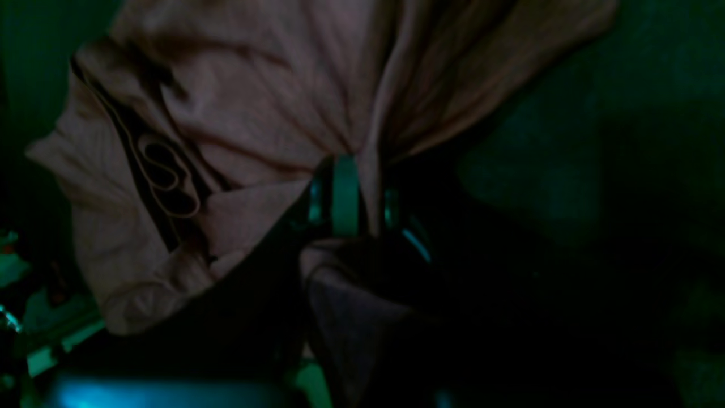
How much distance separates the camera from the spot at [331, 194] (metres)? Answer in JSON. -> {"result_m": 0.088}
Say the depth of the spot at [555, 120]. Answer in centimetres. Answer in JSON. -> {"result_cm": 7.6}
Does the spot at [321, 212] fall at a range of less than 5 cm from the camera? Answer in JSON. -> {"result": false}
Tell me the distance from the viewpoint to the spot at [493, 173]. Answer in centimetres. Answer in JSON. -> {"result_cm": 8.7}
